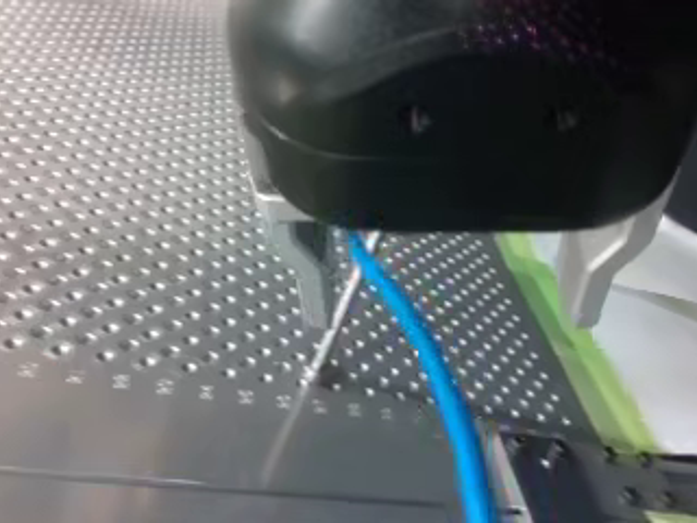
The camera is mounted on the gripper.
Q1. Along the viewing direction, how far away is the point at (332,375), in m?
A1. Depth: 0.380 meters.

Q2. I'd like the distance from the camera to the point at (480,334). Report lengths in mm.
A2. Close to 466 millimeters.

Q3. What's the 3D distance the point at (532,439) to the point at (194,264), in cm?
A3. It's about 23.2 centimeters.

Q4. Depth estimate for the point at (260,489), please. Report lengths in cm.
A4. Somewhere near 30.4 centimeters.

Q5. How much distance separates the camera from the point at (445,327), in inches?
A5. Around 18.1 inches.

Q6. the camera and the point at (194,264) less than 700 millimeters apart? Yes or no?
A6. yes

